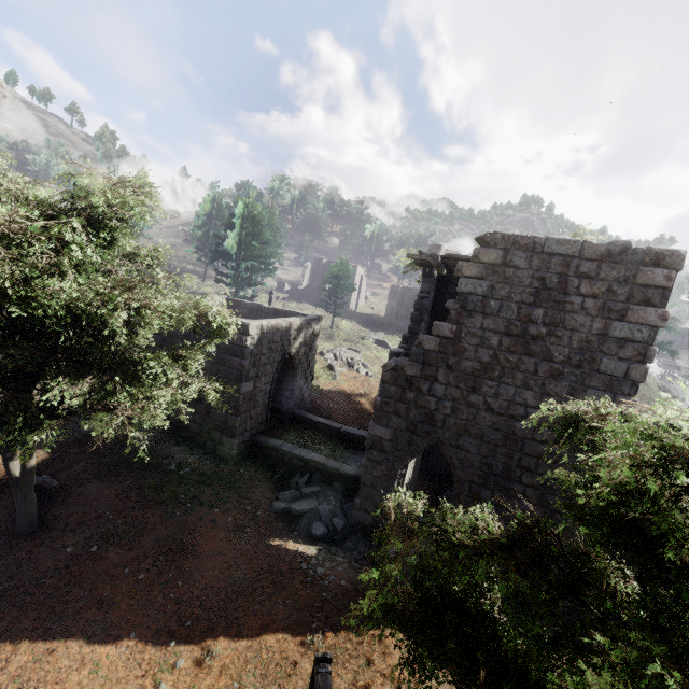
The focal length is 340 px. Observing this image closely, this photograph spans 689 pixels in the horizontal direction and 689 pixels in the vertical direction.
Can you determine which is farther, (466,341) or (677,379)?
(677,379)

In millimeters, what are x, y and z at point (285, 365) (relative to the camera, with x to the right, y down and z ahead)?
(-2624, 939, 15406)

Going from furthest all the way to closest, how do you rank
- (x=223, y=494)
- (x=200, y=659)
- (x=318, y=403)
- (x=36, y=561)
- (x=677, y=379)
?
1. (x=677, y=379)
2. (x=318, y=403)
3. (x=223, y=494)
4. (x=36, y=561)
5. (x=200, y=659)

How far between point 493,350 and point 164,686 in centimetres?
963

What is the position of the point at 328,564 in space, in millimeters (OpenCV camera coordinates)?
(-429, 6056, 9477)

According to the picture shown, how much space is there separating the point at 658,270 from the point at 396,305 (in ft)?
122

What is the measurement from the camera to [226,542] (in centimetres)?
913

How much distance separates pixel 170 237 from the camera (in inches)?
3120

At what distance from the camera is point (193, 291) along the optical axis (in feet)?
126

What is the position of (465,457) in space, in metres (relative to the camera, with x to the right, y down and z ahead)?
(3.33, 3.09, 9.47)

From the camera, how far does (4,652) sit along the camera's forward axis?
6000mm

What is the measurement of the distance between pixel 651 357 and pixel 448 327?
4437mm

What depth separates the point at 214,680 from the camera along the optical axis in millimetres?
6414

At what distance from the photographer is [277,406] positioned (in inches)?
658

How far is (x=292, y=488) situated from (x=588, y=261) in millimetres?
10996

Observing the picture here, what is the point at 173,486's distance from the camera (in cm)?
1025

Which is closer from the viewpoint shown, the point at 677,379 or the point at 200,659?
the point at 200,659

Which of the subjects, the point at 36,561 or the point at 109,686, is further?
the point at 36,561

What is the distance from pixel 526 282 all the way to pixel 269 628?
32.2 feet

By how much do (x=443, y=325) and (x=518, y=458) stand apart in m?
3.96

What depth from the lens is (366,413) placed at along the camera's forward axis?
1961 cm

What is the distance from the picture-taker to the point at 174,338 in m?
12.7

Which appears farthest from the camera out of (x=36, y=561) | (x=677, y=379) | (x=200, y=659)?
(x=677, y=379)
